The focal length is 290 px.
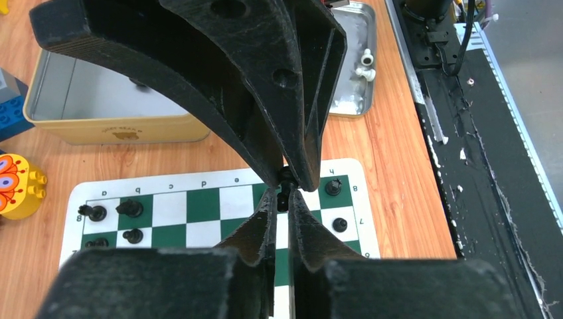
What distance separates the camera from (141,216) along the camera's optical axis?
31.4cm

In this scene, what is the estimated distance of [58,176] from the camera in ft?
1.076

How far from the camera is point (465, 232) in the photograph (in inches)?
12.54

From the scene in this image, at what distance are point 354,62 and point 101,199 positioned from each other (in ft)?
1.166

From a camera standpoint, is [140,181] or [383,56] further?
[383,56]

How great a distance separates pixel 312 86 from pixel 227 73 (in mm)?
37

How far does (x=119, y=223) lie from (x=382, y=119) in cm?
33.1

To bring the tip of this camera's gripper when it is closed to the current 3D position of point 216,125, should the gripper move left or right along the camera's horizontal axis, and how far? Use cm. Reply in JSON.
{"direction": "left", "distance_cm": 2.7}

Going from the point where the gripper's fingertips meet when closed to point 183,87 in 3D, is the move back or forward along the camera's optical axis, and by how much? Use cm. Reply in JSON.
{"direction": "back", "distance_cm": 5.2}

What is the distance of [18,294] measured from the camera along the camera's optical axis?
286 millimetres

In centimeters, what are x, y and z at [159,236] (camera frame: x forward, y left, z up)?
(30.7, 13.6, -8.0)

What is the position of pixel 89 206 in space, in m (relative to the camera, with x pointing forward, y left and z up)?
(0.316, 0.218, -0.049)

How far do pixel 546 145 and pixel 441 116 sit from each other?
0.130 meters

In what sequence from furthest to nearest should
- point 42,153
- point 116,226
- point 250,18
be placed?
1. point 42,153
2. point 116,226
3. point 250,18

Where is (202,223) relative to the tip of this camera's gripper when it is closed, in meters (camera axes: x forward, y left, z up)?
(0.164, 0.091, -0.049)

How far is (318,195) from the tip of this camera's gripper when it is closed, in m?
0.182

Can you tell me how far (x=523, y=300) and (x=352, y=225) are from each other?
0.622ft

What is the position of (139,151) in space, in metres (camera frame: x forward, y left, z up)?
(0.341, 0.175, 0.013)

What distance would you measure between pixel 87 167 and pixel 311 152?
1.025ft

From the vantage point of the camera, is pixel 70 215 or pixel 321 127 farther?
pixel 70 215

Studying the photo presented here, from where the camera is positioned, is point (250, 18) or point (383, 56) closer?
point (250, 18)

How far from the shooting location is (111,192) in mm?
322

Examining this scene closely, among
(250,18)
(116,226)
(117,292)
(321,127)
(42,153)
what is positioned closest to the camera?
(117,292)

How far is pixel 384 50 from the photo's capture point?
0.400m

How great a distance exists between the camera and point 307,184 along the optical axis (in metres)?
0.146

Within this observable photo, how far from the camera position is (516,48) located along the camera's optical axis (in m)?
0.402

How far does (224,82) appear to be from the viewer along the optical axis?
111 millimetres
